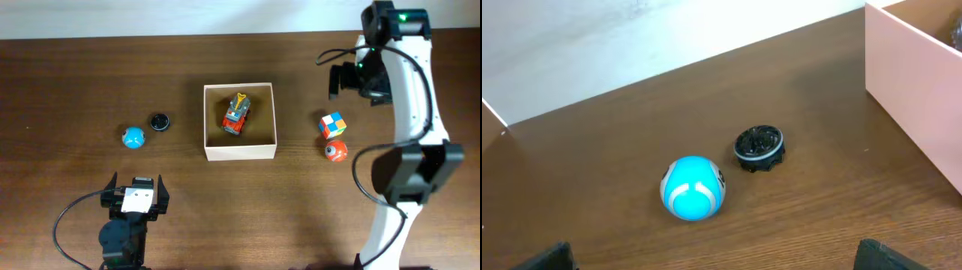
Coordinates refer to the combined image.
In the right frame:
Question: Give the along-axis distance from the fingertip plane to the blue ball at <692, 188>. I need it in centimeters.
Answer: approx. 14.1 cm

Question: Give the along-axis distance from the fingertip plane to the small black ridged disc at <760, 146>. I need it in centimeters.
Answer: approx. 20.5 cm

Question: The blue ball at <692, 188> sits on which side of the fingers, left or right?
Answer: left

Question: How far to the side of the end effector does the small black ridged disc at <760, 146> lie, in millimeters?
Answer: 44 mm to the right

